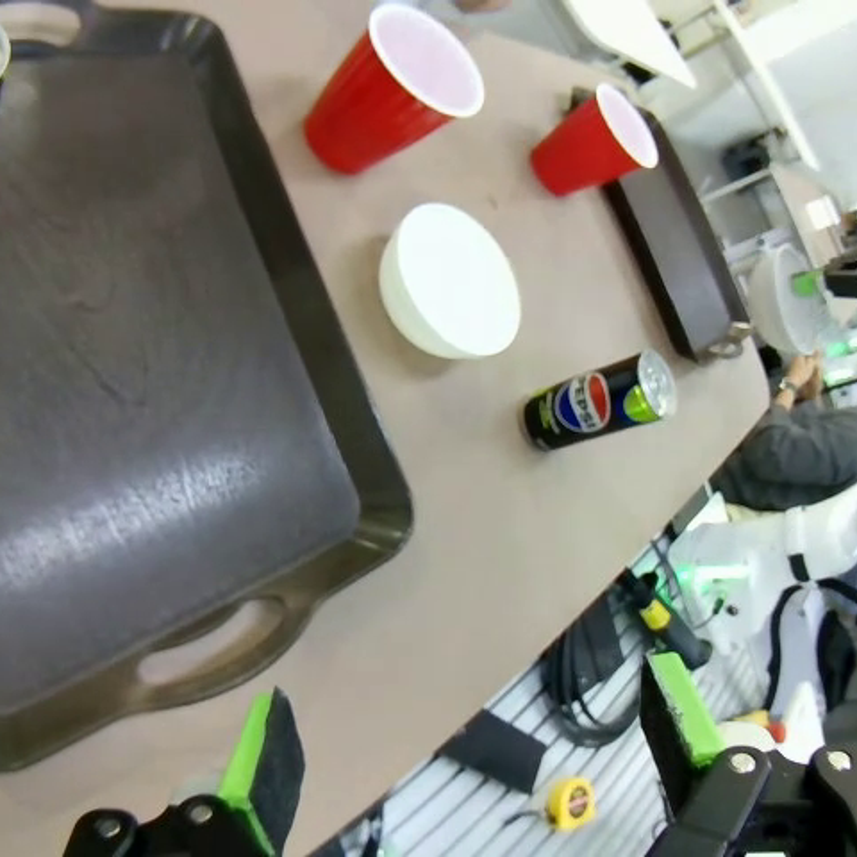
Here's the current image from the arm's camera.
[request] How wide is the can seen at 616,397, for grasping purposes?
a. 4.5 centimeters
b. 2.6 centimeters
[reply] a. 4.5 centimeters
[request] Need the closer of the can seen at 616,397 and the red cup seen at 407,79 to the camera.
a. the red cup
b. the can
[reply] a. the red cup
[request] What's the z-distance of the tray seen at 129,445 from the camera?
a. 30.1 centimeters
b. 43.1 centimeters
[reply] a. 30.1 centimeters
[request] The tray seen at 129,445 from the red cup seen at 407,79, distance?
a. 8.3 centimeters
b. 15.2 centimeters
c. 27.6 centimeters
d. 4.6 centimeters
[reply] c. 27.6 centimeters
